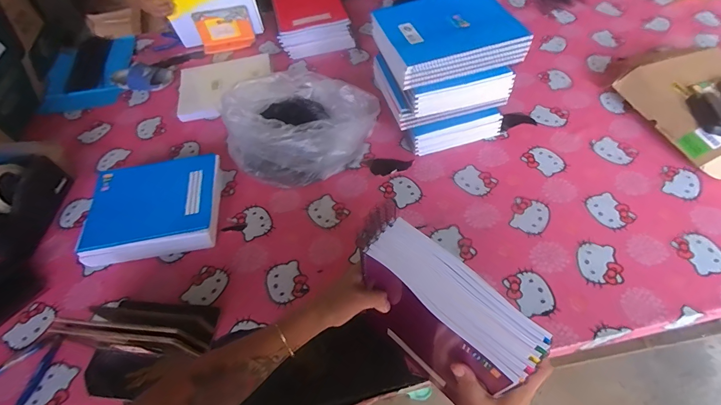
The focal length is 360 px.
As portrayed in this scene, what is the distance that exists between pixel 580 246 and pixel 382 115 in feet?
1.763

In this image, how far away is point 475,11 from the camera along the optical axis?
2.453ft

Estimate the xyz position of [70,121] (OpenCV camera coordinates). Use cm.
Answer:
(-83.7, -23.3, 103.6)

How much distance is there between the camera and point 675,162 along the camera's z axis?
2.545 ft

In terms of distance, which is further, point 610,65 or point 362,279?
point 610,65

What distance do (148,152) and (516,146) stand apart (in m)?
0.928

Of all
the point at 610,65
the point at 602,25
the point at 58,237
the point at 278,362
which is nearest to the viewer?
the point at 278,362

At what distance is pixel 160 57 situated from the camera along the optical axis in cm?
121.4

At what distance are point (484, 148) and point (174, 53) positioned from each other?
3.500ft

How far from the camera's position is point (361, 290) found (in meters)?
0.472

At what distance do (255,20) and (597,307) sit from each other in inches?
47.62

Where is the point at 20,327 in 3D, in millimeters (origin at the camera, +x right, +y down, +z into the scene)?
(-648, 238, 686)

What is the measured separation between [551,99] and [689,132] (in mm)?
286

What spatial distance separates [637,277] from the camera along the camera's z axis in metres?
0.635

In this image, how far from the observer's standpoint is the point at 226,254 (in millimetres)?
729

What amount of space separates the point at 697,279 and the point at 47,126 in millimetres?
1563

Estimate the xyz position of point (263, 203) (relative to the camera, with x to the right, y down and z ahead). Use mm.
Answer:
(-214, 3, 798)

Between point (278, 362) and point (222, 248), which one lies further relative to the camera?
point (222, 248)

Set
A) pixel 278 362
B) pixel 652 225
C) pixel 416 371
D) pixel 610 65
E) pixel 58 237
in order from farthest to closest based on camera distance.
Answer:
pixel 610 65
pixel 58 237
pixel 652 225
pixel 416 371
pixel 278 362

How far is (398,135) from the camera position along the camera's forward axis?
0.888 meters

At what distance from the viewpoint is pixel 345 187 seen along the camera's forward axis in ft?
2.656

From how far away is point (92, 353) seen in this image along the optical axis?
64.1 centimetres

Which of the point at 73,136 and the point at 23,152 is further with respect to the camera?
the point at 73,136
